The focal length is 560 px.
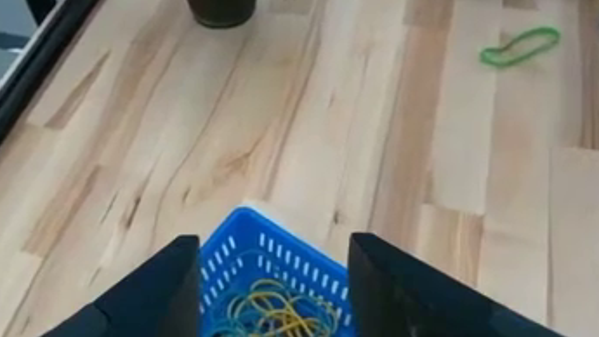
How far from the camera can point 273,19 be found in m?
0.56

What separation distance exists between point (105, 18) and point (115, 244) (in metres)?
0.27

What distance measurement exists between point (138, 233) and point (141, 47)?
0.688ft

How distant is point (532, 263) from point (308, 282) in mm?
159

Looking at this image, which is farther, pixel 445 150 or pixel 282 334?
pixel 445 150

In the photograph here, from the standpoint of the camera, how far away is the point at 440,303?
0.08m

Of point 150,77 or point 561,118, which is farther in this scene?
point 150,77

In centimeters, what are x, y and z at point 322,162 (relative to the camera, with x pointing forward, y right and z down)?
(45.9, 1.6, -0.5)

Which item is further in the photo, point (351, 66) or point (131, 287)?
point (351, 66)

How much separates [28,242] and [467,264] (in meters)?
0.33

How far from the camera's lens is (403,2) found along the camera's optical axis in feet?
1.87

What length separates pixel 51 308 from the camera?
15.20 inches

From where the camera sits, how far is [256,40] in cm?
54.2

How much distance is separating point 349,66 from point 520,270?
22.4 cm

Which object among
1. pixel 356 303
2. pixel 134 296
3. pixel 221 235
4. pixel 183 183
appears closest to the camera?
pixel 134 296

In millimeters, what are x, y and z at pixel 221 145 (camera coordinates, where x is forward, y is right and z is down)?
(471, -67, -20)

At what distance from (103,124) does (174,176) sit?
0.09 metres

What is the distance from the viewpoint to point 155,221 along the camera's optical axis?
1.403 feet

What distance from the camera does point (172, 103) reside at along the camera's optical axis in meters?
0.50

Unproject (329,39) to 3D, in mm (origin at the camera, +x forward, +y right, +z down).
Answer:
(541, 26, -123)

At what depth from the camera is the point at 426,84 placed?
0.51 metres

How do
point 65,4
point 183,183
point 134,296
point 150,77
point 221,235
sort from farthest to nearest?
point 65,4 → point 150,77 → point 183,183 → point 221,235 → point 134,296

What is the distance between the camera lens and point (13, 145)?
1.546ft
